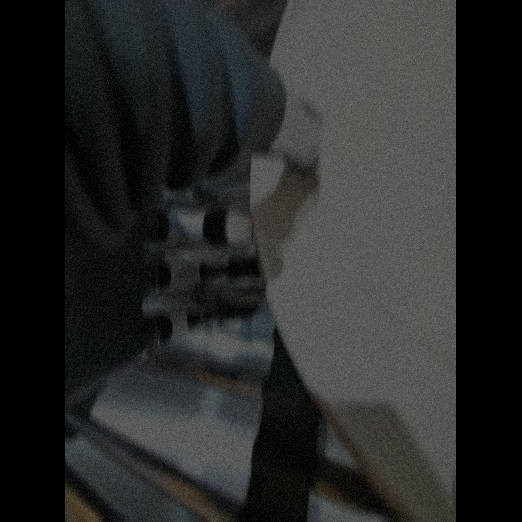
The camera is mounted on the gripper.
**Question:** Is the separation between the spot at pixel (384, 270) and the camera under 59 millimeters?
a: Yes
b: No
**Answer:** b

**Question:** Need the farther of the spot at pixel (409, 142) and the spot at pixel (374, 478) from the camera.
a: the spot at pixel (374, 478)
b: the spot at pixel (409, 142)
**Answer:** b

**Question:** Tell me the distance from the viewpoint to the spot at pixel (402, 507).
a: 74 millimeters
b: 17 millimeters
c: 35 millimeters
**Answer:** a

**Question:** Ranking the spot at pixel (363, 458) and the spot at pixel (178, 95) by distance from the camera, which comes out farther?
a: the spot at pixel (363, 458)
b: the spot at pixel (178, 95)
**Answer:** a

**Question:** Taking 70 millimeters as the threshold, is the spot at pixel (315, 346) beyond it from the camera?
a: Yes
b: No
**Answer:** a

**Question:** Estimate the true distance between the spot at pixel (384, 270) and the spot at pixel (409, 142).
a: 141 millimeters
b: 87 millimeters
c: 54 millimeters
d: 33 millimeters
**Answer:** c

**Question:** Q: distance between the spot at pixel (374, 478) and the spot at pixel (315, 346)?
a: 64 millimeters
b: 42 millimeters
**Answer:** b

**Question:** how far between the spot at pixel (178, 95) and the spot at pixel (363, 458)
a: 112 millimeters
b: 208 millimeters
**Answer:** a

